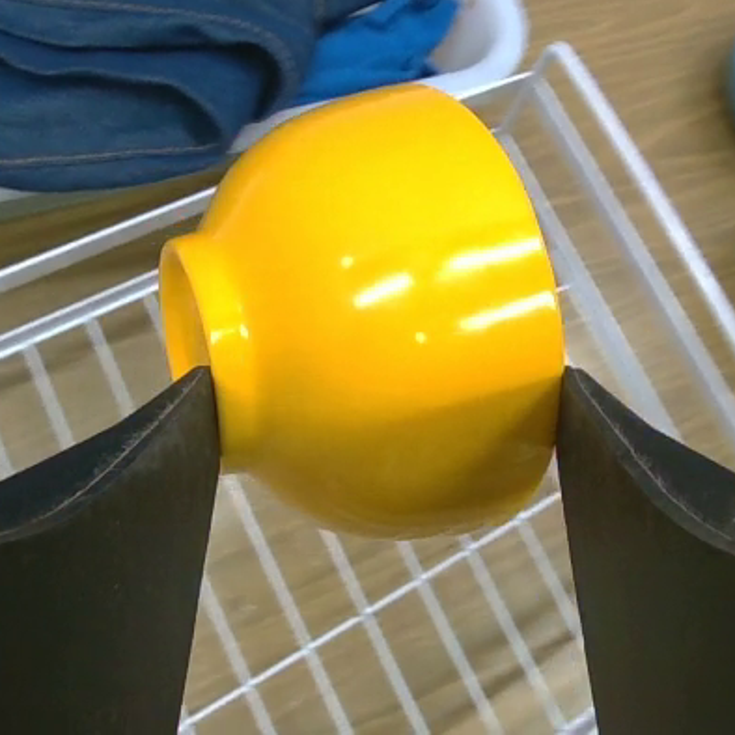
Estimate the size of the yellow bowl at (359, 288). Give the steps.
Physical size ~ 8.8 cm
Opposite edges: (327, 104), (395, 535)
Size in pixels = sqrt((395 - 327)**2 + (535 - 104)**2) = 436 px
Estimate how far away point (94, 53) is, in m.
0.265
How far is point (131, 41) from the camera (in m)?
0.267
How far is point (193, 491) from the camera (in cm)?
12.0
